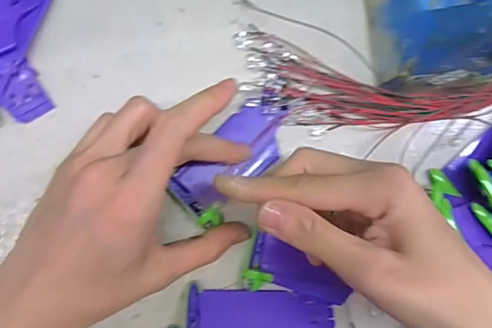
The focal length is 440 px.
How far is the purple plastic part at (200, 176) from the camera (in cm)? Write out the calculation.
Edge pixels: (282, 107), (185, 209)
Actual size ~ 8.6 cm
Apparent size = sqrt((282 - 185)**2 + (209 - 107)**2) = 141 px
Distance from the camera = focal length * actual size / apparent size = 440 * 8.6 / 141 = 26.8 cm
